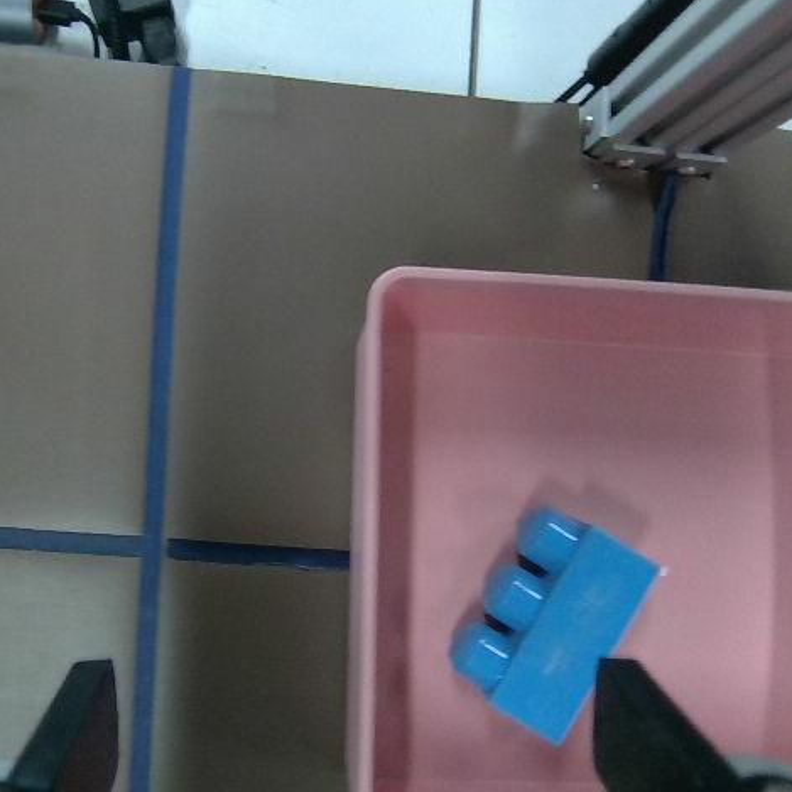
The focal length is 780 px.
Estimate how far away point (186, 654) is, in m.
0.40
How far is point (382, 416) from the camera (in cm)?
39.8
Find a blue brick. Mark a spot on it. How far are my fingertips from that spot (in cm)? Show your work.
Where the fingertips would meet: pixel (360, 670), depth: about 16.0 cm
Blue brick: pixel (568, 615), depth: about 35.0 cm
Forward = object depth - fingertip depth = 35.0 - 16.0 = 19.0 cm
Right of the fingertips: about 10.7 cm
Down from the fingertips: about 4.3 cm
Straight-line distance = sqrt(forward^2 + right^2 + down^2) = sqrt(19.0^2 + 10.7^2 + 4.3^2) = 22.2 cm
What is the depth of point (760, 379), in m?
0.41
